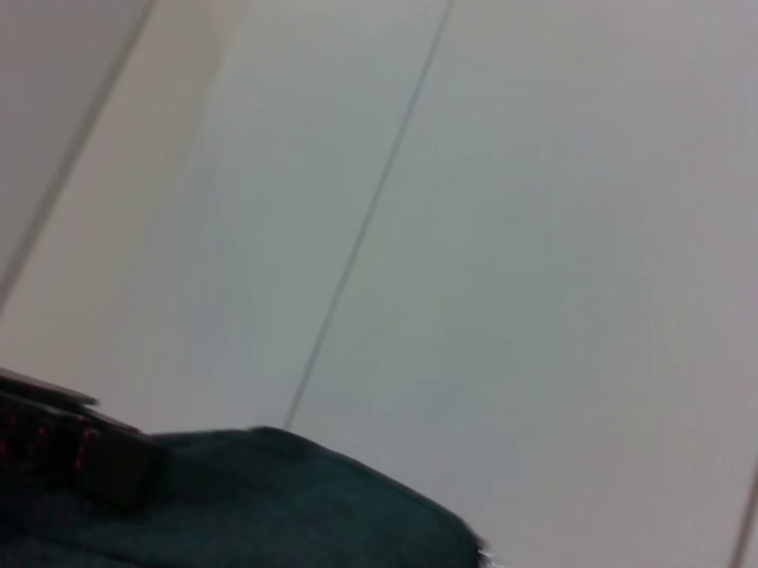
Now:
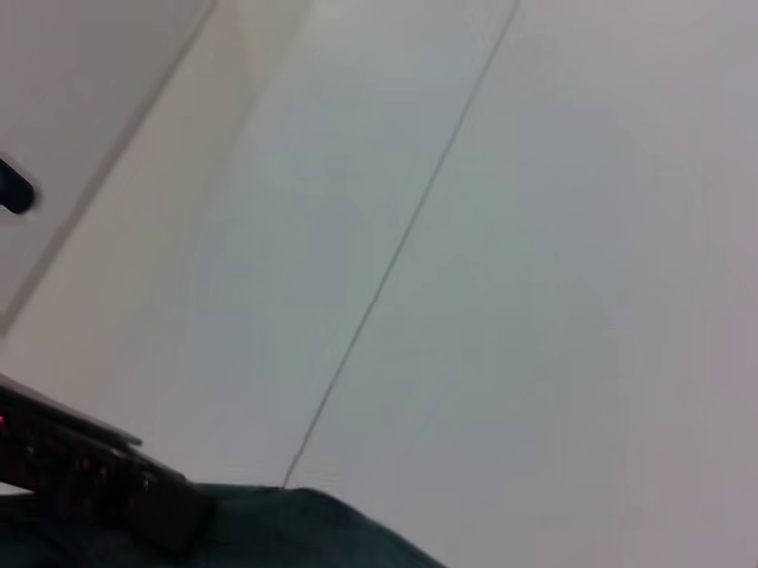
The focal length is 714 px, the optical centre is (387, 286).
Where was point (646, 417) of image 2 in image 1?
[639, 332]
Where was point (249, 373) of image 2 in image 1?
[238, 331]
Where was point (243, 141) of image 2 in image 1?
[209, 95]
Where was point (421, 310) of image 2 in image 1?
[404, 249]
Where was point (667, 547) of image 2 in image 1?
[669, 460]
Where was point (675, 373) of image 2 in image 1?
[666, 284]
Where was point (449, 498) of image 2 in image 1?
[448, 434]
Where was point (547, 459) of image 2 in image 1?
[543, 385]
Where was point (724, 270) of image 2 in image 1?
[709, 173]
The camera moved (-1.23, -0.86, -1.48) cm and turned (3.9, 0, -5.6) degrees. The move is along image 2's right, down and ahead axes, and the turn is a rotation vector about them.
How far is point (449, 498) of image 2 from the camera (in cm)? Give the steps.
In image 1: (448, 434)
Lens distortion: small
Without the rotation = (448, 434) rotated by (-3.9, 0, 5.6) degrees = (432, 491)
Parallax in x = 432 - 449 = -17 px
Pixels from centre = 432 - 387 = 45 px
Depth = (focal length * move right - pixels from centre * move ahead) / parallax = (714 * (-1.23) - 45 * (-1.48)) / (-17) = (-878.22 - (-66.6)) / (-17) = -811.62 / (-17) = 47.7 cm
